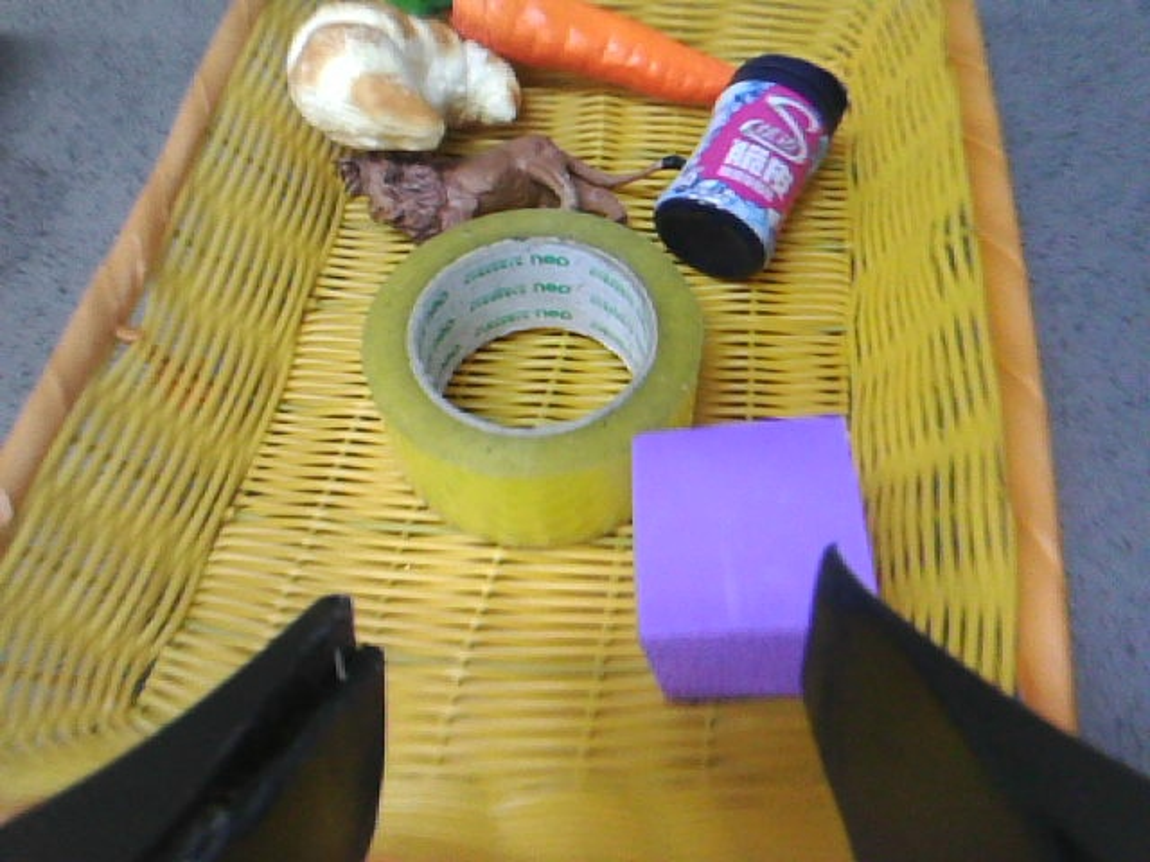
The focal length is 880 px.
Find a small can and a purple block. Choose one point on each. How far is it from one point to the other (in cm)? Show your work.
Small can: pixel (755, 162), depth ≈ 32.8 cm
Purple block: pixel (750, 550), depth ≈ 22.1 cm
Gap in the image plane ≈ 12.9 cm
Depth gap = 32.8 - 22.1 = 10.7 cm
Straight-line distance = √(gap in the image plane² + depth gap²) = √(12.9² + 10.7²) = 16.8 cm
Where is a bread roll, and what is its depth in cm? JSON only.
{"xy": [398, 76], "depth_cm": 32.8}
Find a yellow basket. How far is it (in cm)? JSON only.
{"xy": [180, 469], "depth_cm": 29.6}
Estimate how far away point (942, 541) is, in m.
0.255
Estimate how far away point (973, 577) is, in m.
0.241
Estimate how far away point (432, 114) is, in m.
0.332
